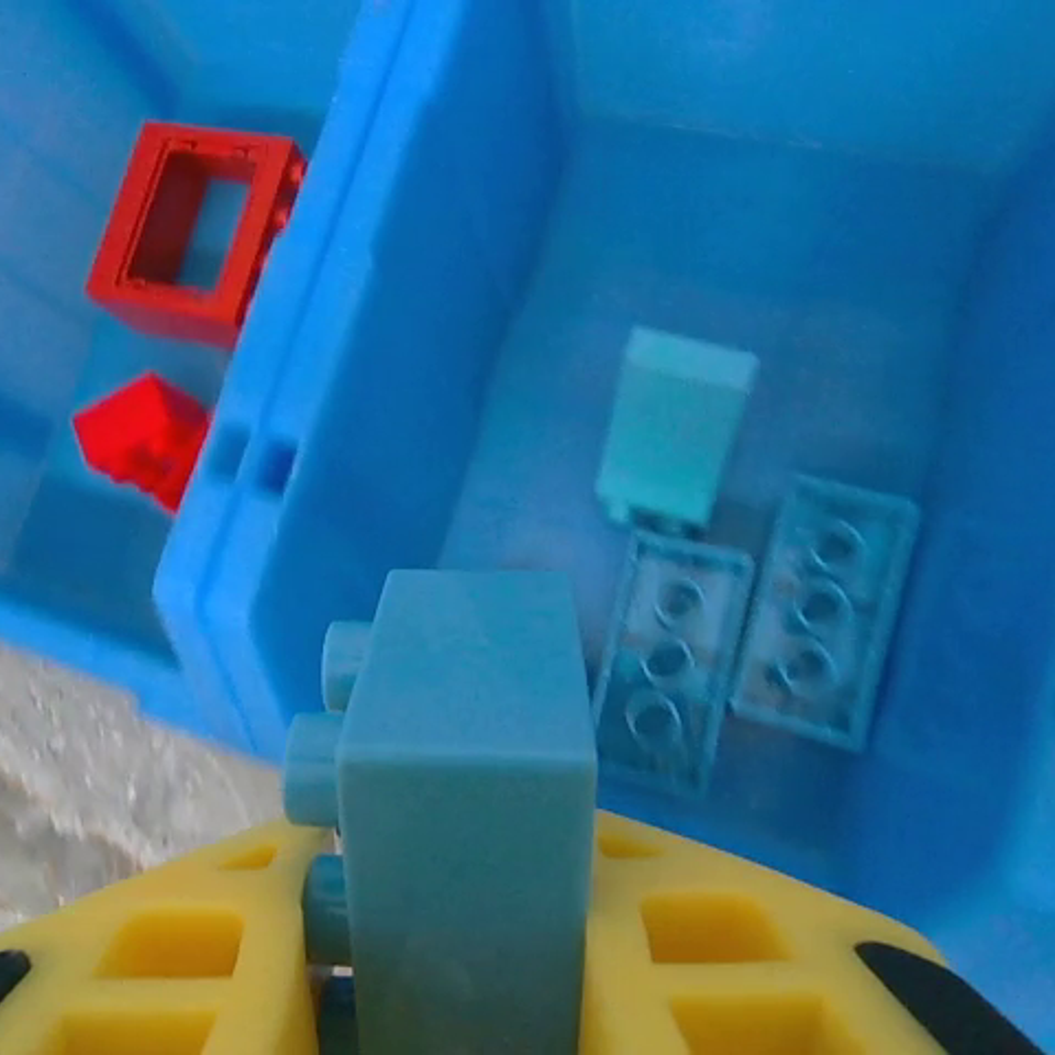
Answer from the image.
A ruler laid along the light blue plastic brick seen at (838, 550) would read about 6.6 cm.
